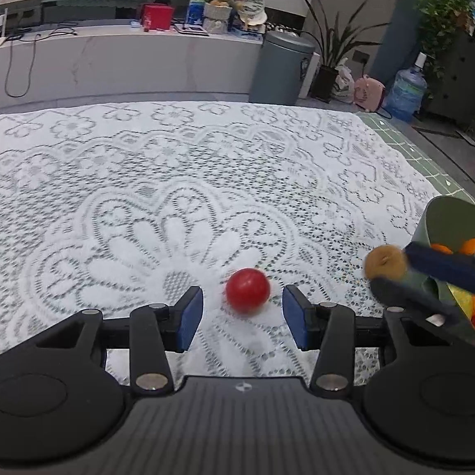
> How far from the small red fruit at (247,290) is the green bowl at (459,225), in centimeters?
Roughly 24.0 centimeters in a straight line.
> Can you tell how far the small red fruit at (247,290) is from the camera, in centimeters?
Its depth is about 20.3 centimeters.
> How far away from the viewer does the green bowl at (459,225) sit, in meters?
About 0.269 meters.
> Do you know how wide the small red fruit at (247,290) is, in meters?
Just about 0.033 meters.
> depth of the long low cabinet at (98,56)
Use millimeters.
The depth is 1125 millimeters.
